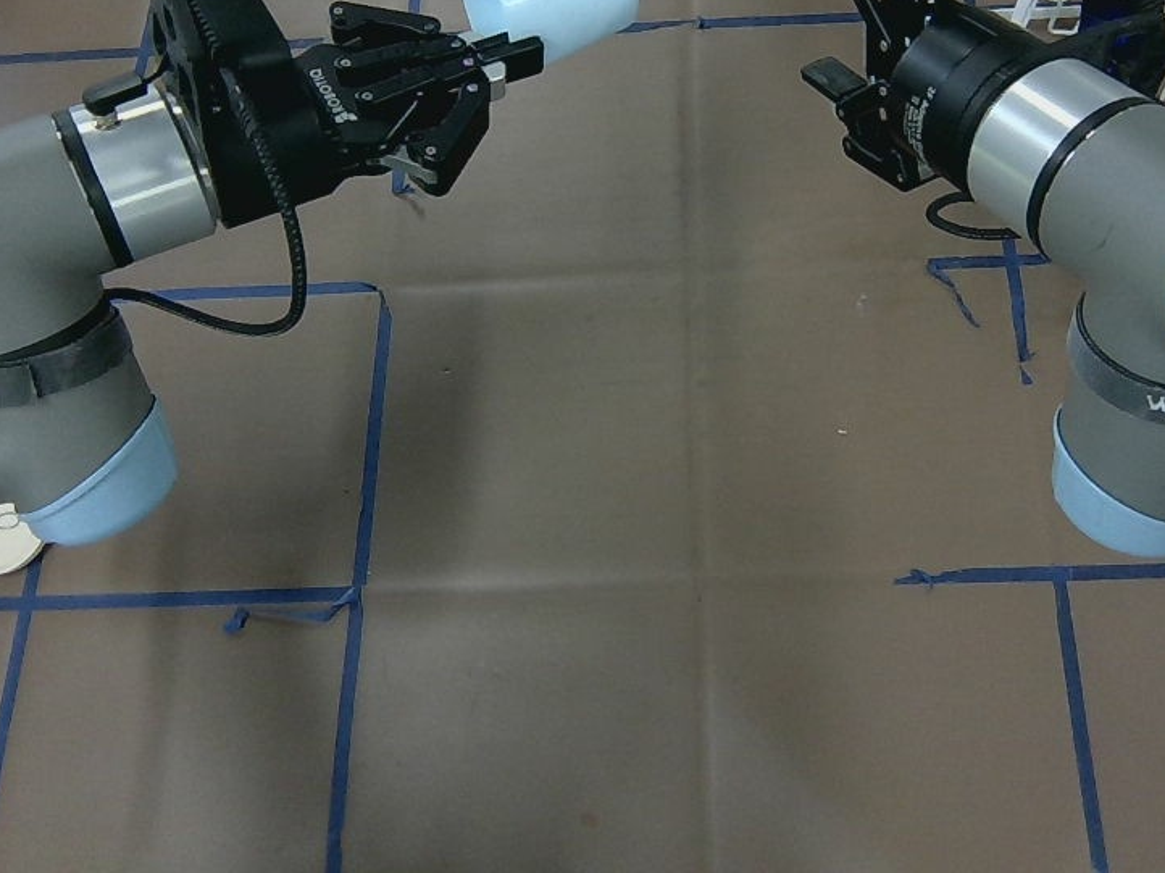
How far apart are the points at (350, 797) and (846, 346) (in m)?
0.465
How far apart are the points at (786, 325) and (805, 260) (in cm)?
5.6
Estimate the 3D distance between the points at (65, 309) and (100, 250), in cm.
3.0
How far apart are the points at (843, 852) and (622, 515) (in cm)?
26.0
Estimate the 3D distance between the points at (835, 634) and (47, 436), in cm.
50.0
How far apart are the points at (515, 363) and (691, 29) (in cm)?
33.7
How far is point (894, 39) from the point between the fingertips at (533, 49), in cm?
19.5
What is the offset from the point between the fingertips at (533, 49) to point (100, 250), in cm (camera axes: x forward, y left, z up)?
-11.0, 17.8, -11.3
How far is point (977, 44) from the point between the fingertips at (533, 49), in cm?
24.1
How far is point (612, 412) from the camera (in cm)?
84.0
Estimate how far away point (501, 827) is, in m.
0.728
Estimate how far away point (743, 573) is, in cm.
78.8
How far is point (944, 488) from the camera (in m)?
0.804
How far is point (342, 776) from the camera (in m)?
0.747
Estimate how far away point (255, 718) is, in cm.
76.6
